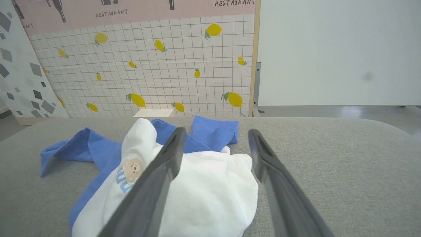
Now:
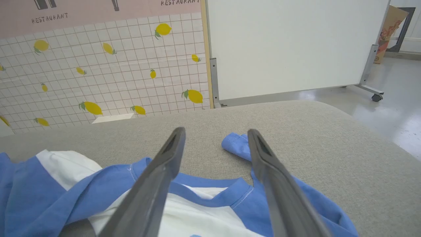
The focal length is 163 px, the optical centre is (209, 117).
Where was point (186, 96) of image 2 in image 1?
[225, 99]
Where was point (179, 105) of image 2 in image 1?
[217, 107]
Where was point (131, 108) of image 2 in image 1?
[172, 104]
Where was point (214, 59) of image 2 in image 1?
[259, 63]
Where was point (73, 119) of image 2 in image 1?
[119, 108]
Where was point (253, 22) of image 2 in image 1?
[307, 27]
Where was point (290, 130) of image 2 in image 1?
[362, 155]
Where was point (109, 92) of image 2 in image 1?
[154, 87]
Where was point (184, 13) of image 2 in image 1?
[237, 15]
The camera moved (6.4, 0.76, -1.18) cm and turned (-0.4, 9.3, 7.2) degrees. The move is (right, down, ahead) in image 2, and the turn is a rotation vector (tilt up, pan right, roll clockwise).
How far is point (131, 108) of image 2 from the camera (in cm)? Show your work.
Match in image 1: (172, 104)
Lens distortion: small
Corrected for the turn = (172, 104) rotated by (0.4, -9.3, -7.2) degrees = (141, 109)
Disparity in x = 141 − 131 = 10 px
Pixels from centre = 141 − 209 = -68 px
Depth = (focal length × move right − pixels from centre × move ahead) / disparity = (163 × 6.4 − (-68) × (-1.18)) / 10 = (1043.2 − 80.24) / 10 = 962.96 / 10 = 96.3 cm
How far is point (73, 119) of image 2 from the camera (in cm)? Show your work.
Match in image 1: (119, 108)
Lens distortion: small
Corrected for the turn = (119, 108) rotated by (0.4, -9.3, -7.2) degrees = (80, 120)
Disparity in x = 80 − 73 = 7 px, too small to triangulate
Depth ≈ 96.4 cm
